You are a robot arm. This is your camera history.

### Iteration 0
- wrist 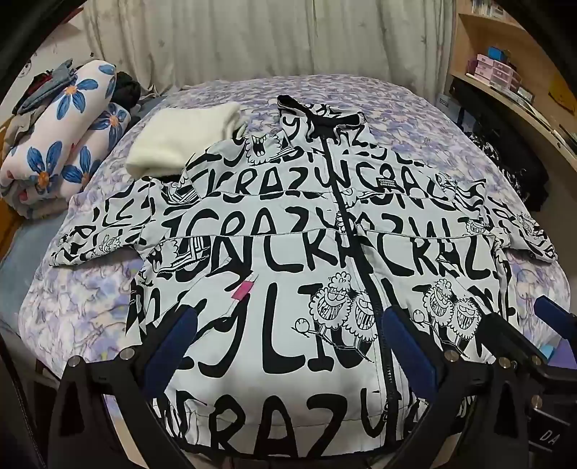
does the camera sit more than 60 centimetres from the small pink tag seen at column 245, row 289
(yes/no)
no


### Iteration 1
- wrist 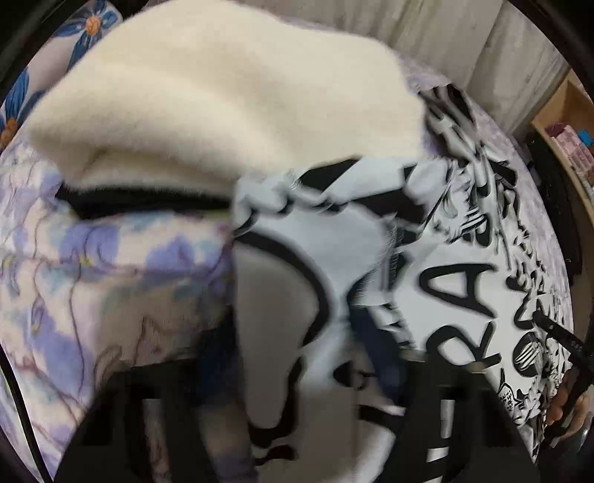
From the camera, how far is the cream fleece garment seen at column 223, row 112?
In this image, the depth of the cream fleece garment seen at column 223, row 112 is roughly 8.5 centimetres.

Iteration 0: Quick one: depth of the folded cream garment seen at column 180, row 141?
The depth of the folded cream garment seen at column 180, row 141 is 43.0 centimetres.


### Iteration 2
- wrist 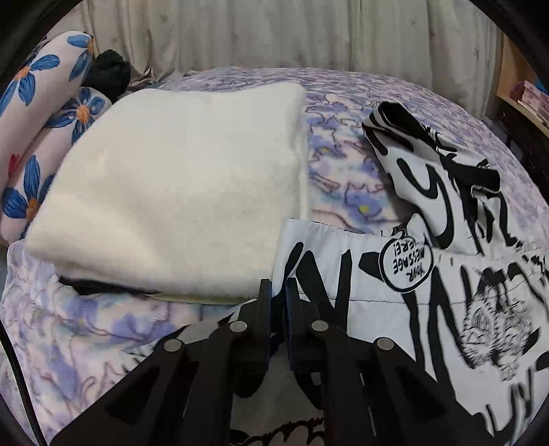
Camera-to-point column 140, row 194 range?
The distance between the lens and point column 140, row 194 is 12.3 centimetres.

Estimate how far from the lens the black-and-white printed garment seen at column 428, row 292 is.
The black-and-white printed garment seen at column 428, row 292 has a depth from the camera of 12.2 centimetres.

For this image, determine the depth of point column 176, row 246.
Seen from the camera, point column 176, row 246 lies at a depth of 11.6 centimetres.

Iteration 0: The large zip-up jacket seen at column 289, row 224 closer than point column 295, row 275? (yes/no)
no

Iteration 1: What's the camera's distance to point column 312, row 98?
The range from the camera to point column 312, row 98 is 9.4 centimetres.

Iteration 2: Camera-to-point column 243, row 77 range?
The z-distance from the camera to point column 243, row 77 is 58.1 centimetres.

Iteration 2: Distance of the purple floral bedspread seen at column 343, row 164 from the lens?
The range from the camera to the purple floral bedspread seen at column 343, row 164 is 25.0 centimetres.

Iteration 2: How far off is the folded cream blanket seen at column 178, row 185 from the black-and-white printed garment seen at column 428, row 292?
A straight line from the black-and-white printed garment seen at column 428, row 292 to the folded cream blanket seen at column 178, row 185 would be 19.1 centimetres long.

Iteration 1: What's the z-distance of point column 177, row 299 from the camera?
The range from the camera to point column 177, row 299 is 10.5 centimetres.

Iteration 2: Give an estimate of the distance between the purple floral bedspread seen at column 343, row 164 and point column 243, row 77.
A string stretched from the purple floral bedspread seen at column 343, row 164 to point column 243, row 77 would measure 58.9 centimetres.

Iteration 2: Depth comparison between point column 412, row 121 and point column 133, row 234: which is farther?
Of point column 412, row 121 and point column 133, row 234, the more distant from the viewpoint is point column 412, row 121.

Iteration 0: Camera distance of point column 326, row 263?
The estimated depth of point column 326, row 263 from the camera is 28.7 centimetres.

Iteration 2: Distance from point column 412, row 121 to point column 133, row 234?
Straight-line distance, point column 133, row 234 to point column 412, row 121: 30.0 centimetres.

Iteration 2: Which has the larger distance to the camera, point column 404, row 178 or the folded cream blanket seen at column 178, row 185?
Between point column 404, row 178 and the folded cream blanket seen at column 178, row 185, the more distant from the lens is point column 404, row 178.

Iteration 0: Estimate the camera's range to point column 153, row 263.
Along the camera's viewing axis, point column 153, row 263 is 30.4 centimetres out.

